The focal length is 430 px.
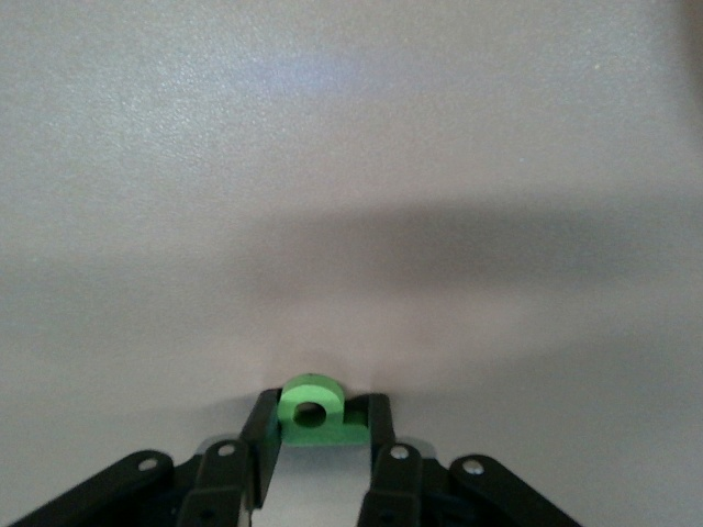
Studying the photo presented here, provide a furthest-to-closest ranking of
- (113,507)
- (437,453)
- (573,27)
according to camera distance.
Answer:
(437,453) > (573,27) > (113,507)

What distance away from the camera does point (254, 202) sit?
5.55 inches

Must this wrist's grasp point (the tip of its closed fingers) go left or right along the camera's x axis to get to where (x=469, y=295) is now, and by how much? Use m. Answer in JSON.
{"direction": "right", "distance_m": 0.050}

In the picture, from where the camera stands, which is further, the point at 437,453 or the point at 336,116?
the point at 437,453

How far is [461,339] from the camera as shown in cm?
14.9

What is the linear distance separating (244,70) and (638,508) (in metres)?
0.213

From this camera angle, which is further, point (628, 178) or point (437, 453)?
point (437, 453)

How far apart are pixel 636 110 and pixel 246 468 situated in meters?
0.156

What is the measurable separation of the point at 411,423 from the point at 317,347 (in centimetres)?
4.5

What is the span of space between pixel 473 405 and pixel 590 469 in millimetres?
52

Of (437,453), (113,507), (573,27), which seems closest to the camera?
(113,507)

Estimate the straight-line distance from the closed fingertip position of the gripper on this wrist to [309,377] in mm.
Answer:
23

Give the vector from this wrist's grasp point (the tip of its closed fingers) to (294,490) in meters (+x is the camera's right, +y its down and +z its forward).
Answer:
(-0.012, 0.028, 0.001)

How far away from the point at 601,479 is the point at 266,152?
0.171m

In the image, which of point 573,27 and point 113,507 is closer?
point 113,507

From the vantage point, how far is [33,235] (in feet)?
0.478

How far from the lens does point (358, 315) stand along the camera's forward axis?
0.149m

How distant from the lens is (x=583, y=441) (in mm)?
157

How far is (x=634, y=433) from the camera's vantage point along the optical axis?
6.11 inches

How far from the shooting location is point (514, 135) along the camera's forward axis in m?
0.134

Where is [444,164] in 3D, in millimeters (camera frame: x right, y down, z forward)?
(29, -33, 137)

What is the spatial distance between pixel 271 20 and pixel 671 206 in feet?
0.461

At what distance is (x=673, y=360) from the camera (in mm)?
149

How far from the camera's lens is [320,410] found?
0.514 feet

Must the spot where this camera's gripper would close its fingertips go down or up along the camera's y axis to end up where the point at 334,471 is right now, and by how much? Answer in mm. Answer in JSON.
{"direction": "down", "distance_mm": 20}

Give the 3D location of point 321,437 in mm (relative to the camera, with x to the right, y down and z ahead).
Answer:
(-12, 61, 149)

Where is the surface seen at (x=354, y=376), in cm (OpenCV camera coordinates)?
(0.0, 4.0, 15.4)
